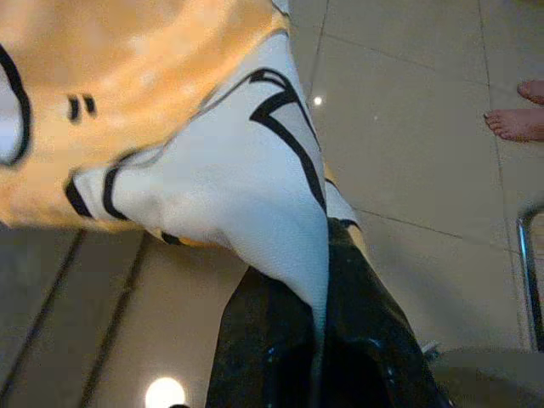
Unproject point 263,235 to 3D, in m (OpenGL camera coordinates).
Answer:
(-0.002, -0.005, -0.061)

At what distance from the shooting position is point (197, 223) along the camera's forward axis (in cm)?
6.9

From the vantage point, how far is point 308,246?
6.2cm

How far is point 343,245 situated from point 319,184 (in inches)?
0.51

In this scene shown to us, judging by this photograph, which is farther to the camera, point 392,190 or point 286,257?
point 392,190

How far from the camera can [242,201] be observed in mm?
64

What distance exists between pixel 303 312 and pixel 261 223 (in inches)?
0.67

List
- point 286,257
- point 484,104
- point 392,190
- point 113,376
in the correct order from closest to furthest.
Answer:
point 286,257, point 113,376, point 392,190, point 484,104

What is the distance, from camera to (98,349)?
0.578 metres

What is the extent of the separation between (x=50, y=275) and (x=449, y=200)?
85.9cm

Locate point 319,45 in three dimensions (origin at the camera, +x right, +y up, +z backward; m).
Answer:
(0.124, 0.443, -0.962)

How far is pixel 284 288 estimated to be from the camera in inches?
2.42

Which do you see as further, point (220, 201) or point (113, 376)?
point (113, 376)

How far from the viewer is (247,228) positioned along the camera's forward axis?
0.062 meters

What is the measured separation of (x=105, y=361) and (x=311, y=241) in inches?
25.92

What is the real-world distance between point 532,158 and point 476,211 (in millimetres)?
282

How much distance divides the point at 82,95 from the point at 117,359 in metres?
0.540

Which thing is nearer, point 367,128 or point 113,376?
point 113,376

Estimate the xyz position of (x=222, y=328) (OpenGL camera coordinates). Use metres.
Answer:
(-0.010, -0.023, -0.064)

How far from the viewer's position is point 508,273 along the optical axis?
0.842 metres

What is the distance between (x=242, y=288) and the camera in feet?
0.221

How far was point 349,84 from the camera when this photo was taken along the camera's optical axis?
93.4 cm

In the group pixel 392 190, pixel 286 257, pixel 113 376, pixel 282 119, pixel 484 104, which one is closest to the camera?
pixel 286 257
